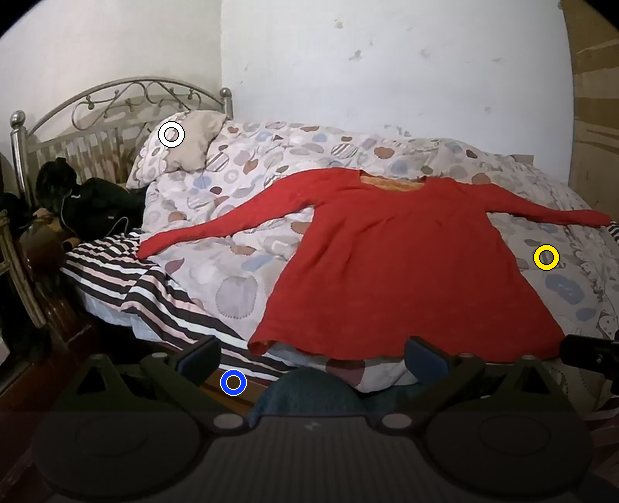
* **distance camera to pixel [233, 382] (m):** 0.411
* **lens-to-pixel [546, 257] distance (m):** 0.377
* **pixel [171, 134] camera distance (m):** 0.846
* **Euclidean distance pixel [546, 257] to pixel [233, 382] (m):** 0.568
